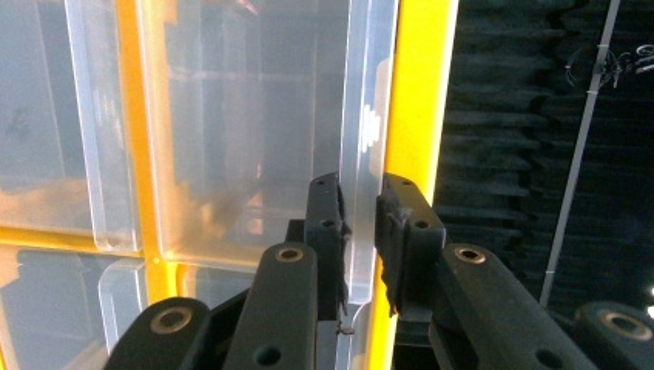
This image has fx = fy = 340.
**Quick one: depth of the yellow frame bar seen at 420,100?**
The camera is 0.11 m from the yellow frame bar seen at 420,100.

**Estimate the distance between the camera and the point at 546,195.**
Close to 2.02 m.

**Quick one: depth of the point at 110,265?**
0.14 m, roughly.

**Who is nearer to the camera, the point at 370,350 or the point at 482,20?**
The closer one is the point at 370,350.

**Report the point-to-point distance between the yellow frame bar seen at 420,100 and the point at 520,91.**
Just about 2.19 m.

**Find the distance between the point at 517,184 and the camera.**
Roughly 2.04 m from the viewpoint.

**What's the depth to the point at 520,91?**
I'd estimate 1.94 m.

